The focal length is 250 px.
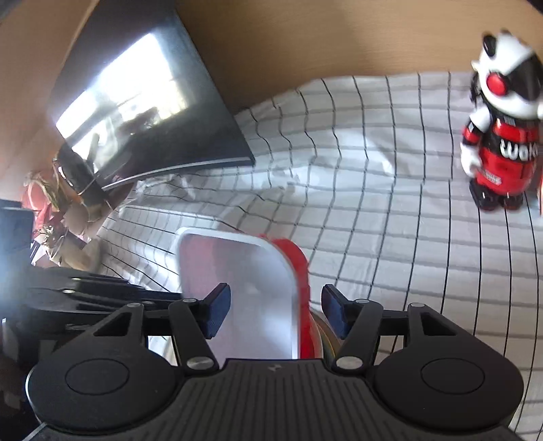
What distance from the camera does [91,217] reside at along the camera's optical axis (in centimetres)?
89.0

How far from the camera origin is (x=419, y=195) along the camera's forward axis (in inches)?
13.38

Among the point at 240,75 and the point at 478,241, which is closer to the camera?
the point at 478,241

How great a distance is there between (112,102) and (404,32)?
552 millimetres

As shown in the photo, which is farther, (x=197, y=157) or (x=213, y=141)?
(x=197, y=157)

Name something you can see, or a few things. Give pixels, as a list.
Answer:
- red plate [300,271]
- white plate [244,281]

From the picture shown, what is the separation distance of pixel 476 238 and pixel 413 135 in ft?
0.575

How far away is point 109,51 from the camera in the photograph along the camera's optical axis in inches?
11.73

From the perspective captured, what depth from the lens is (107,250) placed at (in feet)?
2.186

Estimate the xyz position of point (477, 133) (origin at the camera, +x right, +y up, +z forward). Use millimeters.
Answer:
(227, 106, 201)

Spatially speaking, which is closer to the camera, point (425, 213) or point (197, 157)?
point (425, 213)

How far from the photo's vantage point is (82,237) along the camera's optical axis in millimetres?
836

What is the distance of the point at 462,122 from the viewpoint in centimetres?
28.6

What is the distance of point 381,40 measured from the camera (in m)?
0.250

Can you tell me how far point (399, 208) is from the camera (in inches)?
13.60

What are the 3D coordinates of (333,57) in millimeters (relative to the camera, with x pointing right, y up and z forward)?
(86, 250, 305)

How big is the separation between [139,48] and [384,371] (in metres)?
0.459

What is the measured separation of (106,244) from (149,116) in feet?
1.561
